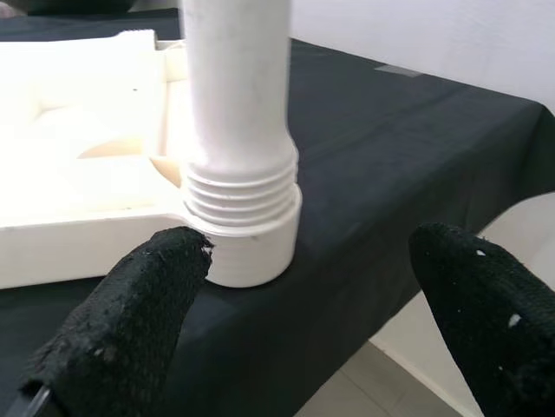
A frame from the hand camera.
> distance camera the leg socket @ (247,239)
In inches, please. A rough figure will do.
6 inches, roughly.
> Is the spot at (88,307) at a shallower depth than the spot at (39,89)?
yes
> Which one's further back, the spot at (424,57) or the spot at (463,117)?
The spot at (424,57) is further away.
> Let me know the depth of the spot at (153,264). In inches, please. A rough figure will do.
3 inches or so.
